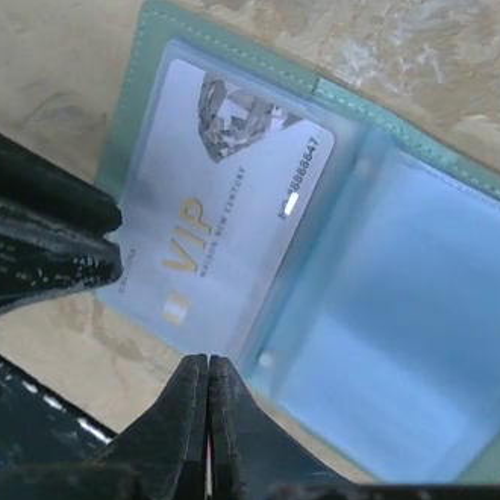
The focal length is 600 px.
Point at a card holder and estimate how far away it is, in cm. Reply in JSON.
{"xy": [440, 323], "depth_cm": 16.2}
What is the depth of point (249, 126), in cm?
16.9
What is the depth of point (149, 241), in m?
0.20
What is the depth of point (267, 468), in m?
0.08
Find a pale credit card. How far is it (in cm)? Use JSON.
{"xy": [225, 171], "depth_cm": 17.7}
